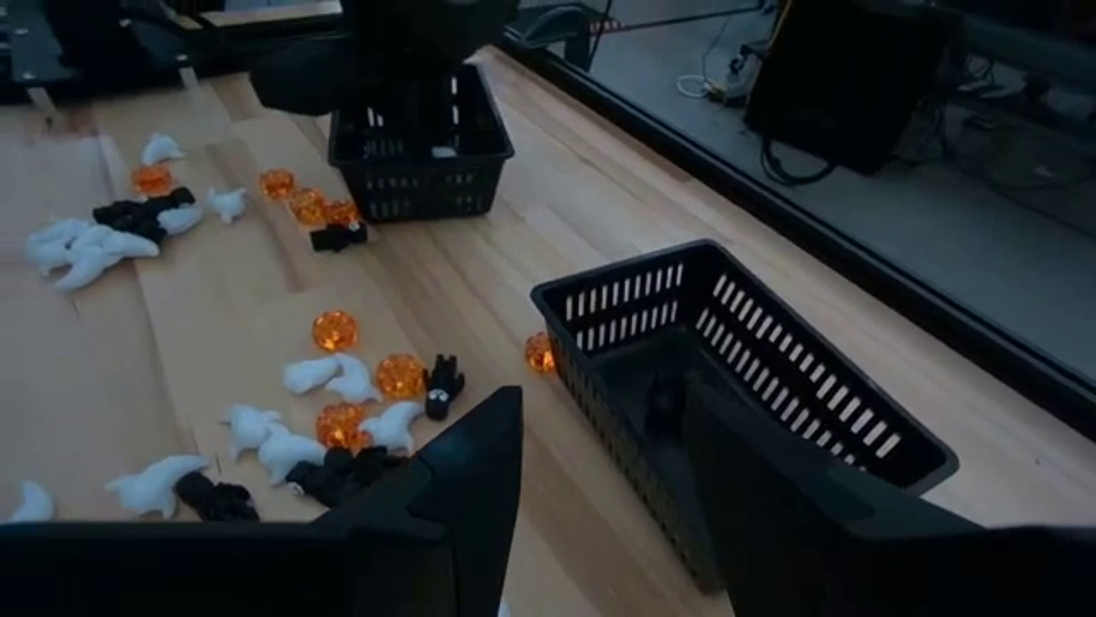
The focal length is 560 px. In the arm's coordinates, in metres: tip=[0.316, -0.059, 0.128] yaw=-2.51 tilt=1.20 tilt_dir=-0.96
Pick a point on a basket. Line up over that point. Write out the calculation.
Basket: at (668, 311)
Spot straight below the gripper: below the picture
Error right in the picture ≈ 0.061 m
Error up in the picture ≈ 0.166 m
Picture right, in the arm's axes = (cos(yaw), sin(yaw)) = (cos(-2.51), sin(-2.51)) = (-0.807, -0.590)
Picture up, in the arm's axes = (-sin(yaw), cos(yaw)) = (0.590, -0.807)
Move = error right · picture right + error up · picture up = 0.061 · (-0.807, -0.590) + 0.166 · (0.590, -0.807) = (0.049, -0.170) m
New position = tip + move = (0.316, -0.059) + (0.049, -0.170) = (0.365, -0.229) m
Distance to move = √(0.049² + (-0.170)²) = 0.177 m
Lined up already (within 0.02 m)? 0.177 ≥ 0.02, so no
